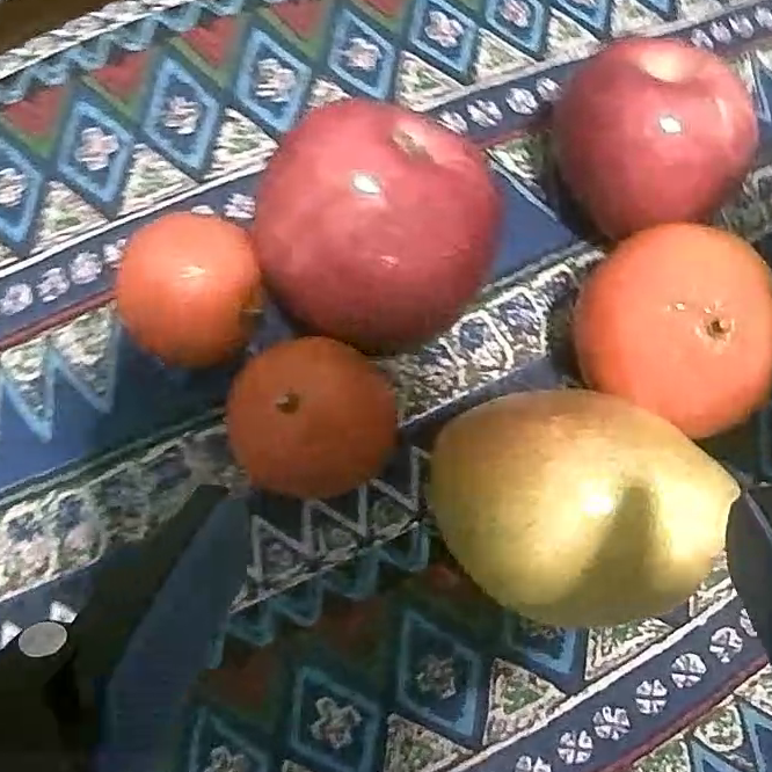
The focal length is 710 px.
If someone blew on the yellow pear from the side facing the middle of the photo, which way would it drift in the image, left or right?
Right
Relative to the big orange at (683, 328), is steering to the right a move toward or away from it?
Toward
